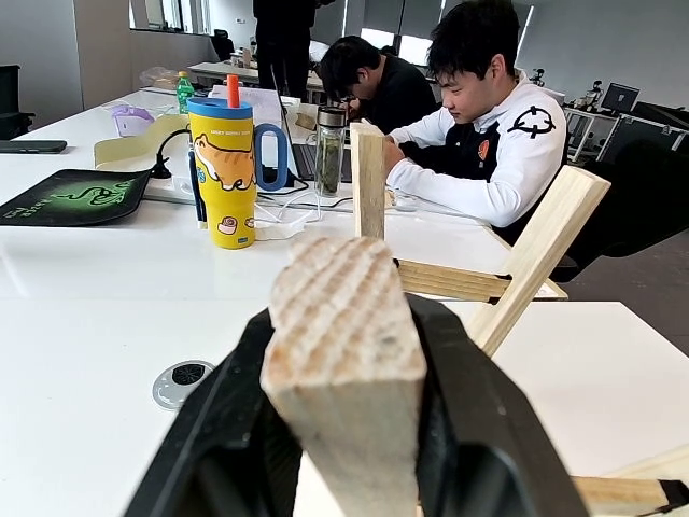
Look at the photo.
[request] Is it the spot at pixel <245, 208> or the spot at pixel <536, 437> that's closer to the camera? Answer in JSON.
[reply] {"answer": "spot at pixel <536, 437>"}
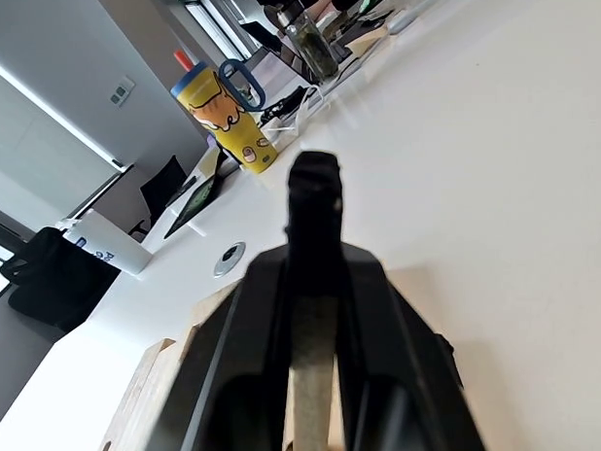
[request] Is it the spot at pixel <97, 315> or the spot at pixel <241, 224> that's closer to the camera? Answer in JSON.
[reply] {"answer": "spot at pixel <241, 224>"}
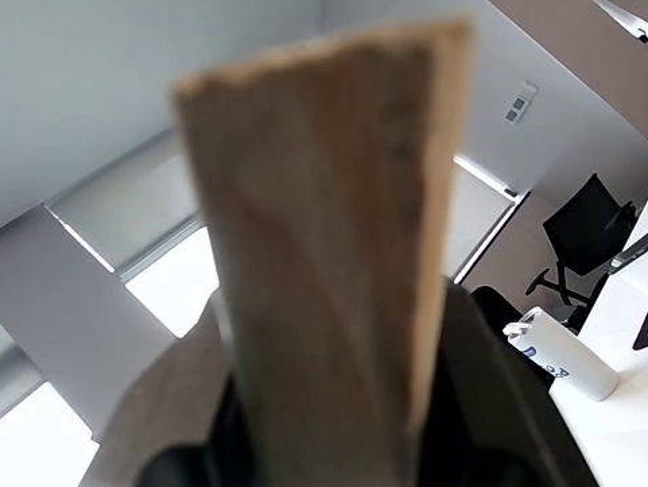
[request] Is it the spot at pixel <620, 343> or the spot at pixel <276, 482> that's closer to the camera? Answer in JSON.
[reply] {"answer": "spot at pixel <276, 482>"}
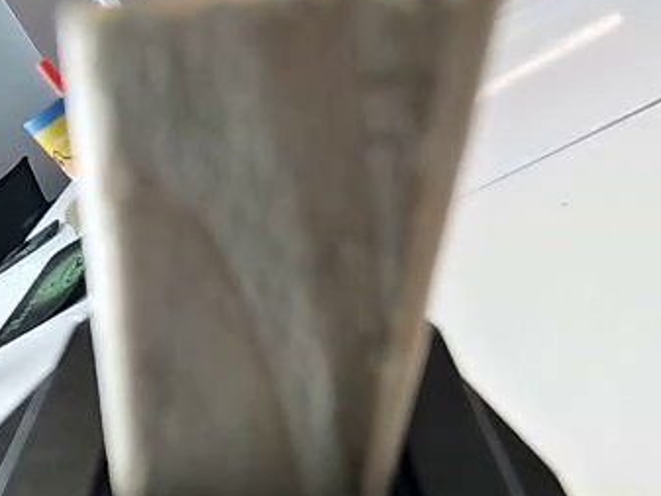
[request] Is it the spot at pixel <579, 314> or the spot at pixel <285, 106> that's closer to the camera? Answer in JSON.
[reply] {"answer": "spot at pixel <285, 106>"}
